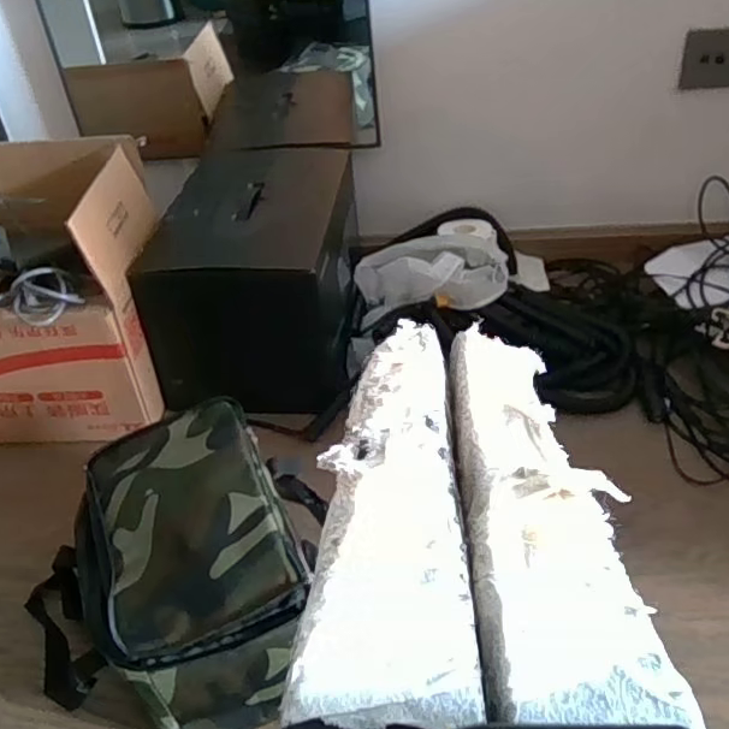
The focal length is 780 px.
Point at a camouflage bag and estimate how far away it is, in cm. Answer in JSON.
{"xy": [178, 581], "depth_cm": 74.2}
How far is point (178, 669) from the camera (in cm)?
68.5
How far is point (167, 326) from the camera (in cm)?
105.9
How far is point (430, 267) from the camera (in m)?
1.161
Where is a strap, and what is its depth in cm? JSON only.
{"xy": [88, 665], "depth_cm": 73.1}
